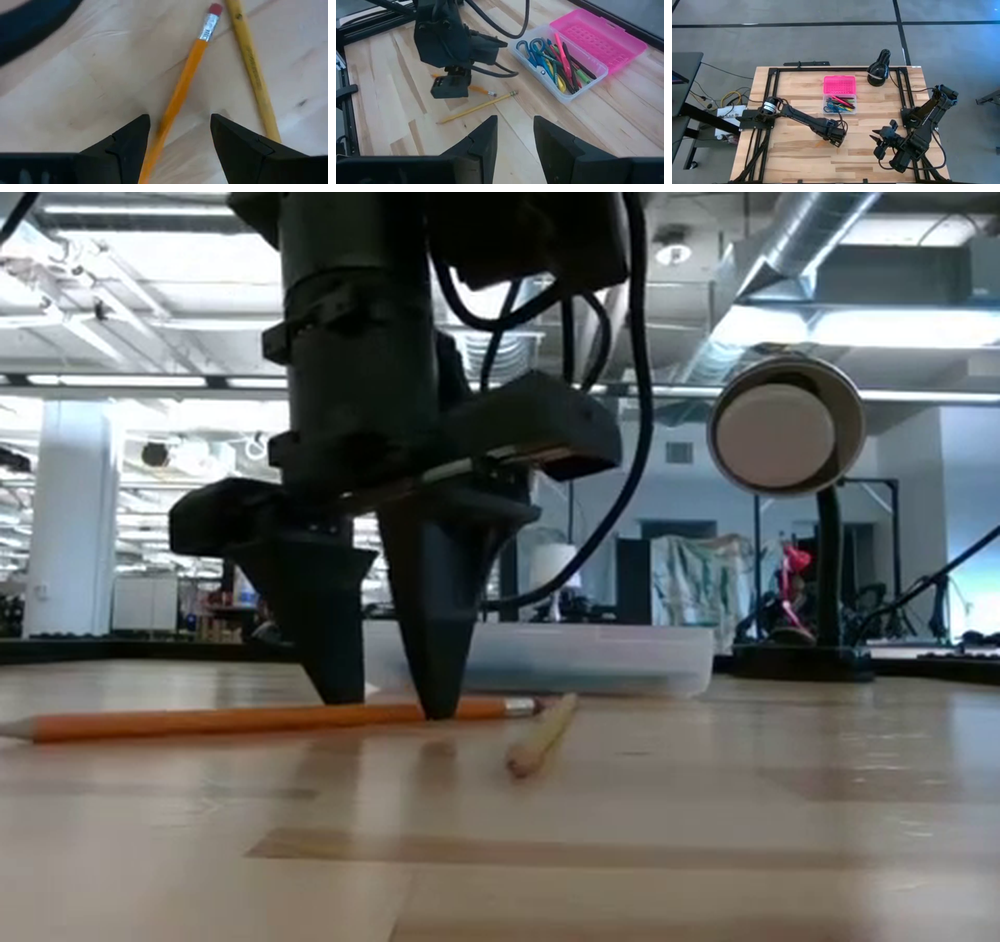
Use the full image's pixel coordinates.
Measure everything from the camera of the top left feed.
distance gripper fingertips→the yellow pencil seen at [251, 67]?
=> 5.4cm
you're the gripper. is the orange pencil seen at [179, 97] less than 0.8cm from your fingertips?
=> no
